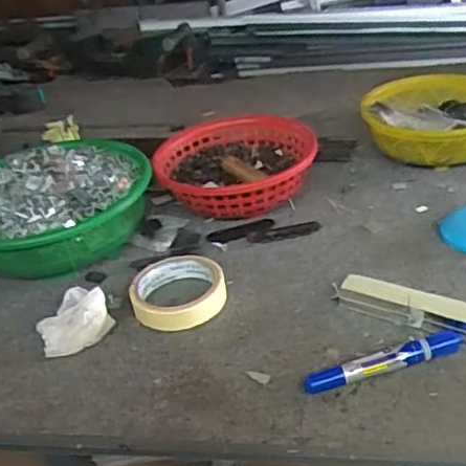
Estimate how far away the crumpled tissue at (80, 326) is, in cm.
58.7
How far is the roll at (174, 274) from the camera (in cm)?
62.1
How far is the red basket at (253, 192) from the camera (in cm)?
76.5
